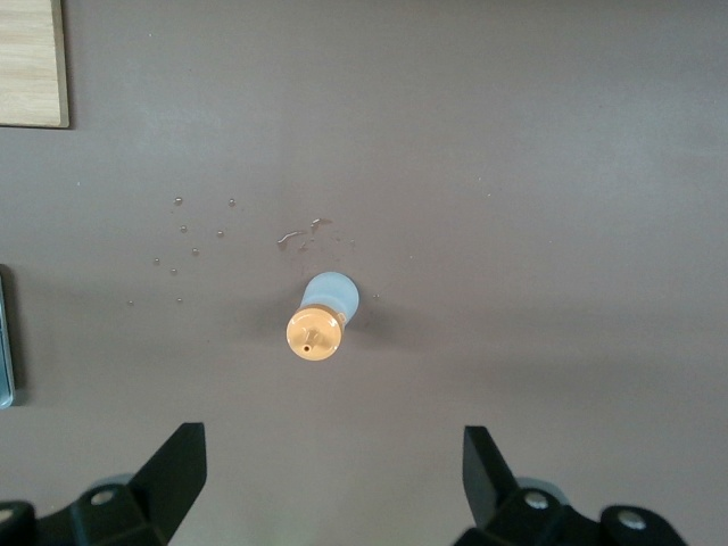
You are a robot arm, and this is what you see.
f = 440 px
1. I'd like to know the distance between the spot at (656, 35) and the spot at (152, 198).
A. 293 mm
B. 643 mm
B. 643 mm
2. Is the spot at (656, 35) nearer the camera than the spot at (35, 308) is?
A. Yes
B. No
A. Yes
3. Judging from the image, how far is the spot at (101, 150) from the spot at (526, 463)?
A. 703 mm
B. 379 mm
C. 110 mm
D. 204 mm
A. 703 mm
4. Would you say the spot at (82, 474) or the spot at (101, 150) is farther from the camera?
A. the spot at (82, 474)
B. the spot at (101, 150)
A. the spot at (82, 474)
